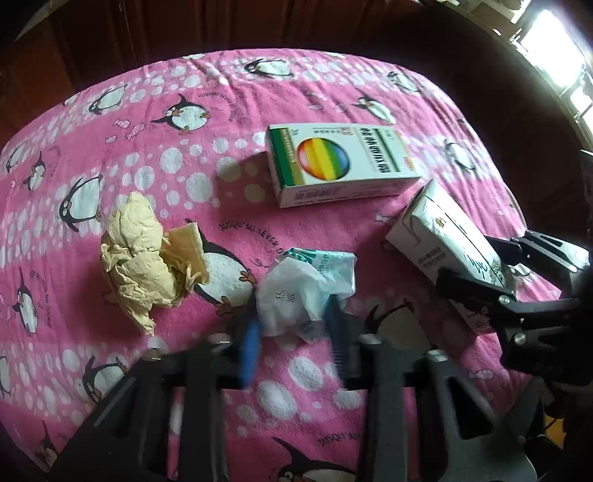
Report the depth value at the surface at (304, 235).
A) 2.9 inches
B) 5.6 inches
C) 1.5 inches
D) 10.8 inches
B)
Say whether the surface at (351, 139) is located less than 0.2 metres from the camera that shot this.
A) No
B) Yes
B)
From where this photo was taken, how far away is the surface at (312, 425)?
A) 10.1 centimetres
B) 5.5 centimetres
A)
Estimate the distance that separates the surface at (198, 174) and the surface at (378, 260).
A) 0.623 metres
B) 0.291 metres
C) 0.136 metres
C)
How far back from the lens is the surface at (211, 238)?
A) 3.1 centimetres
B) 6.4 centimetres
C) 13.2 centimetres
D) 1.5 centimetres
C)
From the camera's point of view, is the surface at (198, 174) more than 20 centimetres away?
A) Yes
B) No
B)
